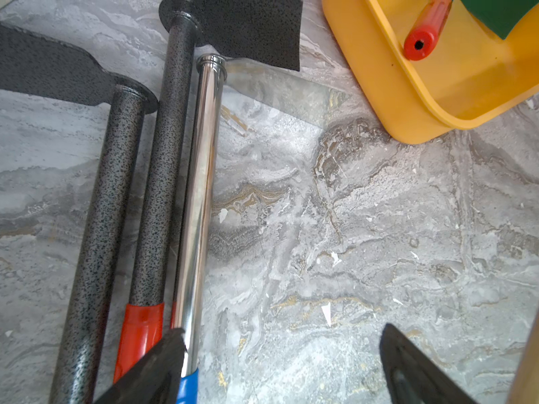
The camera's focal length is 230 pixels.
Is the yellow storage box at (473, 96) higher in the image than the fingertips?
yes
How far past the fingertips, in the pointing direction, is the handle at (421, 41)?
16.8 cm
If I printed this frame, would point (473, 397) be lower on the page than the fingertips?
yes
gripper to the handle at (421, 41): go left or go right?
right
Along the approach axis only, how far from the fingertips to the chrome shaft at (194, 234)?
8.1 cm
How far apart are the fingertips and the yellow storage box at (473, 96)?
41.8 cm
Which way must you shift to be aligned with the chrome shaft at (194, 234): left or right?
left
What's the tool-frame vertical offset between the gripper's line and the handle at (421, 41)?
11.8 cm up
